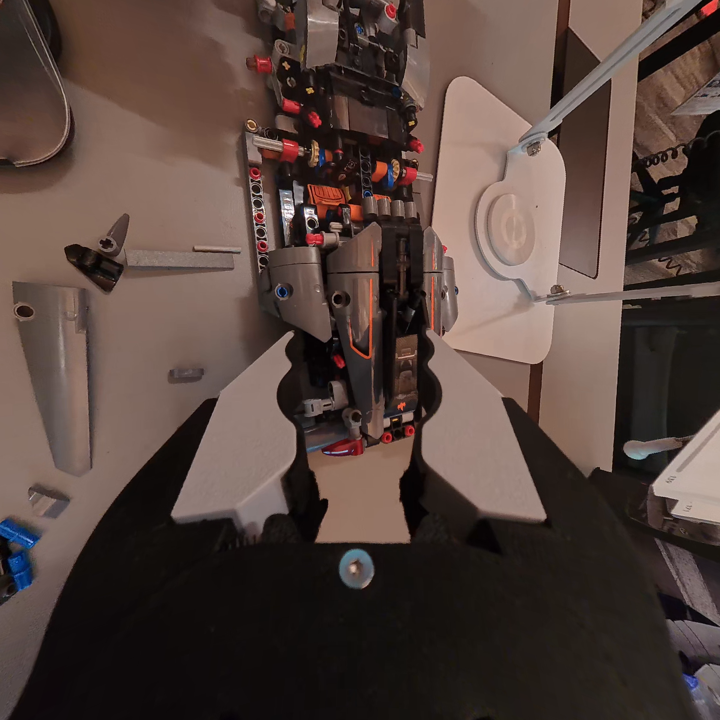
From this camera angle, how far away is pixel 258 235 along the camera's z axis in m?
0.176

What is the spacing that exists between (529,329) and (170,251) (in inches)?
11.66

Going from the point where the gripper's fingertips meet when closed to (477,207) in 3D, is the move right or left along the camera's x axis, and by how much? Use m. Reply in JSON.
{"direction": "right", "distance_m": 0.098}

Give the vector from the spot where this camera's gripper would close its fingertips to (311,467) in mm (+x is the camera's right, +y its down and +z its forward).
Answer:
(-32, 85, 43)

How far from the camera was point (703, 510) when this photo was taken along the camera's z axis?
0.150m

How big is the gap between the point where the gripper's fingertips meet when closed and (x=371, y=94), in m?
0.134

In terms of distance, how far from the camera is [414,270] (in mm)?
154

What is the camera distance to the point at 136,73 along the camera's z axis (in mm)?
150

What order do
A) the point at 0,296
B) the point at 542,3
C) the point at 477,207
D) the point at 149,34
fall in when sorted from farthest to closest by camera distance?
1. the point at 542,3
2. the point at 477,207
3. the point at 149,34
4. the point at 0,296

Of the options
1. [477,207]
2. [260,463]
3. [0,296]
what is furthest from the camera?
[477,207]

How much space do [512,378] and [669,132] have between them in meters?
3.211

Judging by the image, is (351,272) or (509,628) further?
(351,272)

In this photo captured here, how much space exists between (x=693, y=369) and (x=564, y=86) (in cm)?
85.6

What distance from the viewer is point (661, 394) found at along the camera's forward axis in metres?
0.833

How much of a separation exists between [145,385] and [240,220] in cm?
10.4

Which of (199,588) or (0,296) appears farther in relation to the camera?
(0,296)

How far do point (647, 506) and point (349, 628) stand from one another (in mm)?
390

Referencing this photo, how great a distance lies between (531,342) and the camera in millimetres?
294

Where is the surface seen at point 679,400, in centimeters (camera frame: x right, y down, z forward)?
(84.9, 10.7, 80.2)

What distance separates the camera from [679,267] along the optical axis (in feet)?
6.565

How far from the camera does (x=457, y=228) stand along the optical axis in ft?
0.813

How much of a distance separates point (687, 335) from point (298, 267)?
1.117 meters

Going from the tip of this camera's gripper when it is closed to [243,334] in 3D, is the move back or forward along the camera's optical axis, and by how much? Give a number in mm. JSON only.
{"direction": "forward", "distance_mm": 23}

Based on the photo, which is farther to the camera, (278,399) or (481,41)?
(481,41)

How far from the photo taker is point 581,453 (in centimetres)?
34.5

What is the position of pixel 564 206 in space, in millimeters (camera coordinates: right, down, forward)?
(221, -165, 325)

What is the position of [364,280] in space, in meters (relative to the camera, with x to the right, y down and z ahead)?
(0.002, -0.038, 0.143)
